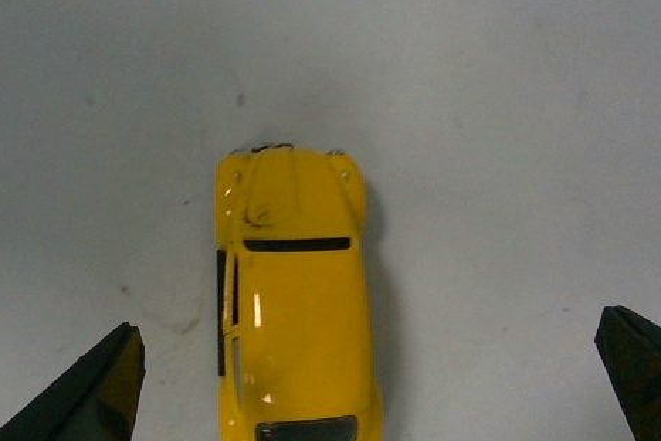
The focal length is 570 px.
What left-right and up-down translation of the end effector aligns it with the toy at (294, 343), leaving depth alone, in inches? -> 0.4 inches left, then 1.3 inches down
Suppose you drive the end effector forward by 0.67 inches. Would you still come up short of the toy at (294, 343)? Answer yes or no. -> Yes
